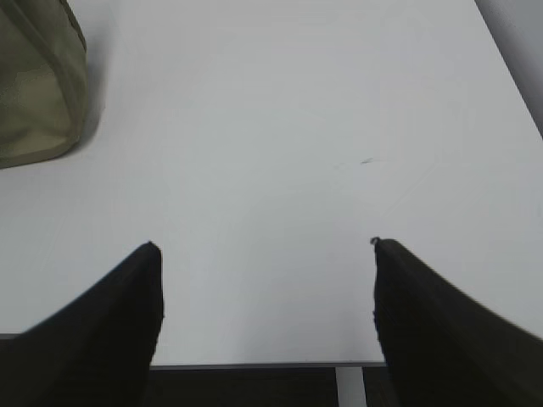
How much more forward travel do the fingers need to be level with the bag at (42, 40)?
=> 10.7 inches
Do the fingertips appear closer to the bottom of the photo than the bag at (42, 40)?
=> Yes
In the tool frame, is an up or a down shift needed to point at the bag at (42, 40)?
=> Up
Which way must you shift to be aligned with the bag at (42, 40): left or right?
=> Left
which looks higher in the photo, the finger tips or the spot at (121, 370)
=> The finger tips
